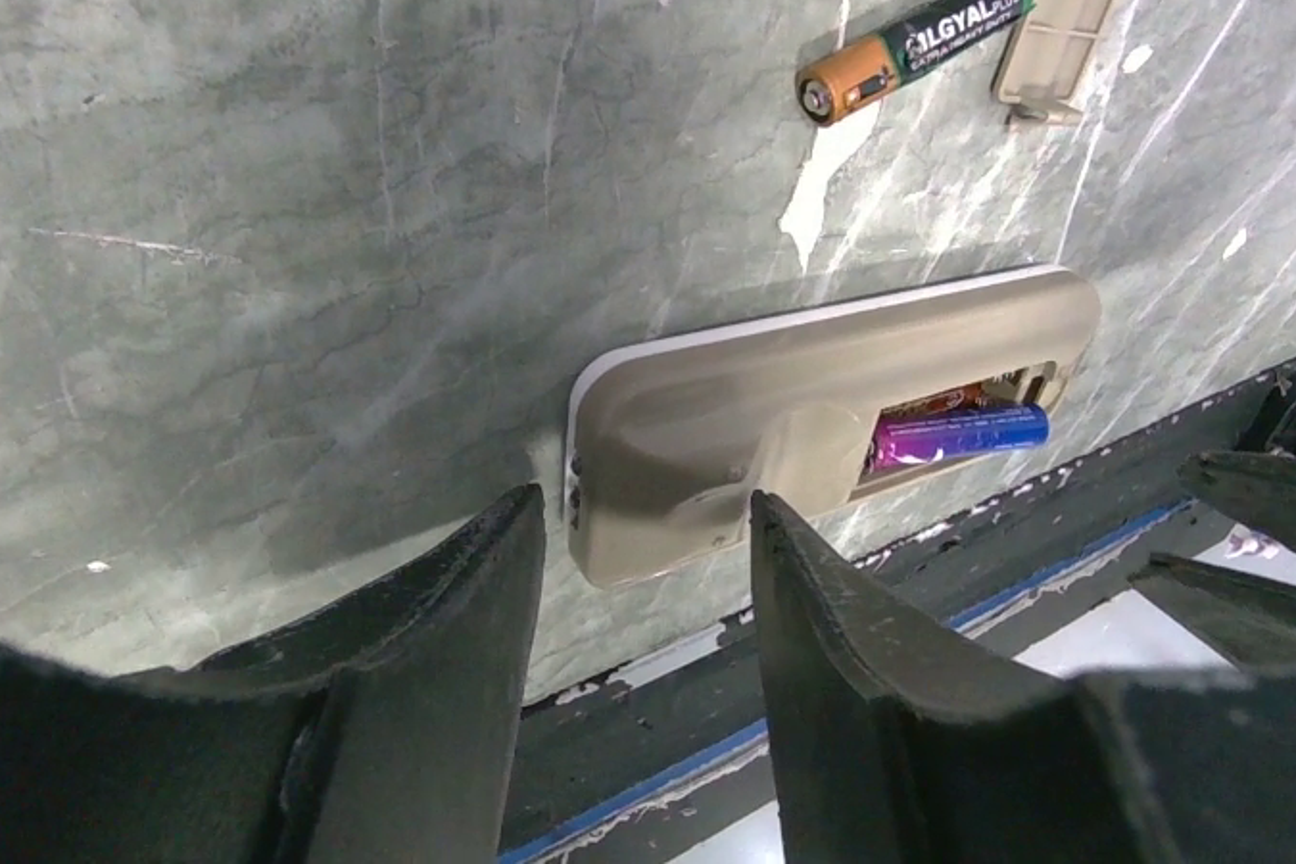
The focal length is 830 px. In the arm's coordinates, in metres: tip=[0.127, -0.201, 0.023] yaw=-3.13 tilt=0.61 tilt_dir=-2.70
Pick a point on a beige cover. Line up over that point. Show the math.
Beige cover: at (724, 411)
Where the gripper would land: (645, 505)
Gap right in the image ≈ 0.015 m
Gap up in the image ≈ 0.017 m
Image right, in the arm's axes = (cos(yaw), sin(yaw)) = (cos(-3.13), sin(-3.13)) = (-1.000, -0.012)
Image up, in the arm's axes = (-sin(yaw), cos(yaw)) = (0.012, -1.000)
Move = gap right × image right + gap up × image up = 0.015 × (-1.000, -0.012) + 0.017 × (0.012, -1.000) = (-0.015, -0.017) m
New position = tip + move = (0.127, -0.201) + (-0.015, -0.017) = (0.112, -0.218) m
Length of the move = √((-0.015)² + (-0.017)²) = 0.023 m
Lined up to begin with (within 0.02 m)? 0.023 ≥ 0.02, so no
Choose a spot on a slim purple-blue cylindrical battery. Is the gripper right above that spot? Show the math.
Slim purple-blue cylindrical battery: at (922, 440)
Where the gripper would land: (645, 505)
Gap right in the image ≈ 0.064 m
Gap up in the image ≈ -0.008 m (as if seen from straight overhead; perspective puts the point's pixel above the landing spot)
Image right, in the arm's axes = (cos(yaw), sin(yaw)) = (cos(-3.13), sin(-3.13)) = (-1.000, -0.012)
Image up, in the arm's axes = (-sin(yaw), cos(yaw)) = (0.012, -1.000)
Move = gap right × image right + gap up × image up = 0.064 × (-1.000, -0.012) + (-0.008) × (0.012, -1.000) = (-0.064, 0.007) m
New position = tip + move = (0.127, -0.201) + (-0.064, 0.007) = (0.063, -0.194) m
Length of the move = √((-0.064)² + 0.007²) = 0.064 m
Lined up (within 0.02 m)? 0.064 ≥ 0.02, so no
